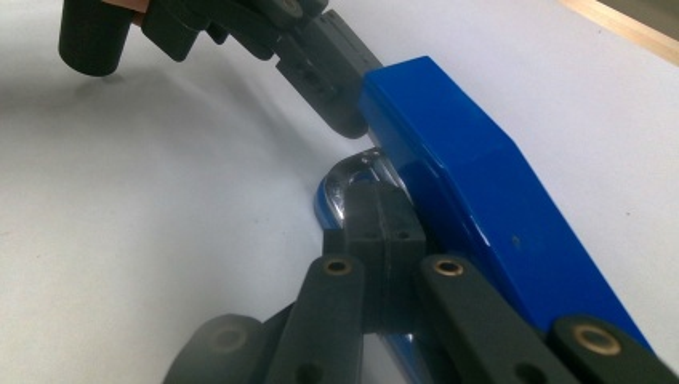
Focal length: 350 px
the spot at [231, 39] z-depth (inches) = 8.3
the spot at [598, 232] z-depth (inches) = 5.5
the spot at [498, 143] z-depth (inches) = 3.5
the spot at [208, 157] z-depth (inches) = 5.9
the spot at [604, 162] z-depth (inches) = 6.5
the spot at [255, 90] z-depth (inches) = 7.2
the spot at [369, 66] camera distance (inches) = 4.6
